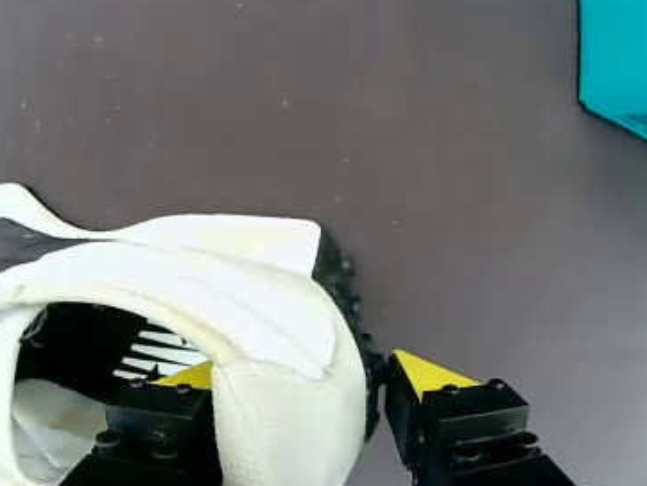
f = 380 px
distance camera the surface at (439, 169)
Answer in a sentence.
The surface at (439, 169) sits about 6.3 inches away.
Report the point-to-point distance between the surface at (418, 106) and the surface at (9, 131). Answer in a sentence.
The distance is about 8.3 inches.
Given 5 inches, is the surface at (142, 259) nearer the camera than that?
yes
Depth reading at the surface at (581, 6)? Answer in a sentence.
It's about 5.6 inches away.
